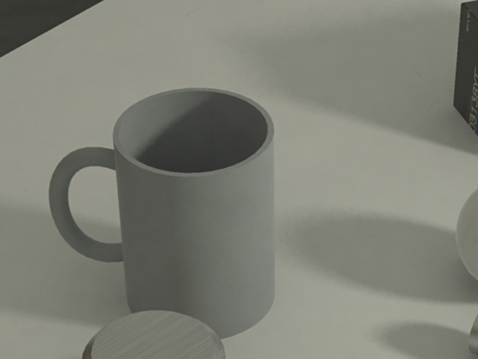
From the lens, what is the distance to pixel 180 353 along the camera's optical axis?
1.715ft

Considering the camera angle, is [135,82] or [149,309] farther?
[135,82]

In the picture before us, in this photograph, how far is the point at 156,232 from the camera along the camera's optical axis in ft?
2.28

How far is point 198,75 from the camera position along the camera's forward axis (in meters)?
0.94

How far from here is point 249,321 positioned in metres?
0.73

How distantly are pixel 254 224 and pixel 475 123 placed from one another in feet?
0.74

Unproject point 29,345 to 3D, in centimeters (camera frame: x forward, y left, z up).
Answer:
(72.8, 10.6, -8.4)

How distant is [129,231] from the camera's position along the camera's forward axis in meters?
0.71

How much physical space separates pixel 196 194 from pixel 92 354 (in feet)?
0.54

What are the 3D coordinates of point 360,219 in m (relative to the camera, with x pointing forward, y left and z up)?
(0.809, -0.068, -0.023)

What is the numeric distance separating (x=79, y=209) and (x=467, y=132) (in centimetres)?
24.3

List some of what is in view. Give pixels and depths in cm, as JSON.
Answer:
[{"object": "mug", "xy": [187, 217], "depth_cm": 68.3}]

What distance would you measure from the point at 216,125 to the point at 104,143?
153 mm

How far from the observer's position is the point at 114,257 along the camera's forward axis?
745 millimetres

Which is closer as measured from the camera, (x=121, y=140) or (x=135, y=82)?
(x=121, y=140)

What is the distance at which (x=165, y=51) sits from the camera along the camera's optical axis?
3.171ft

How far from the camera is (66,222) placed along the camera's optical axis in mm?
736

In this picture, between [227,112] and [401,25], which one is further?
[401,25]
